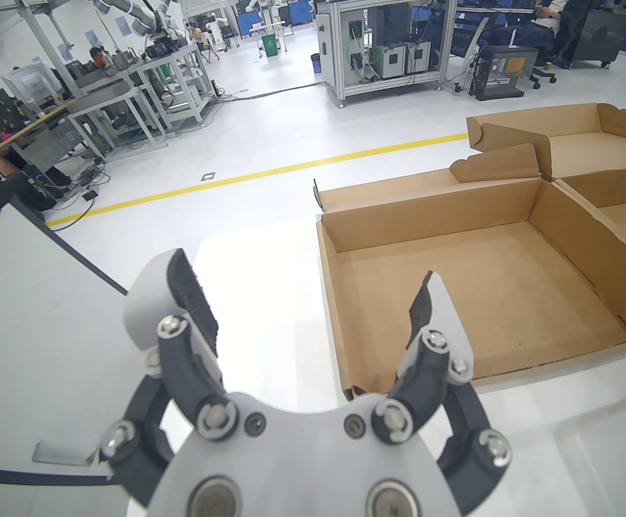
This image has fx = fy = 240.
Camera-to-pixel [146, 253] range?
1.67m
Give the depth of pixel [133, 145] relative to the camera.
3.19m
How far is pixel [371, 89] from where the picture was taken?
2.57m
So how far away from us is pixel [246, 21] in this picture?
5.46m
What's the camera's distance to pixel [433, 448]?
0.20m
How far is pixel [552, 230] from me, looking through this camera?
0.30m
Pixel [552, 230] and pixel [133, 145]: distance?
4.32m
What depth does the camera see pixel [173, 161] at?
2.60m
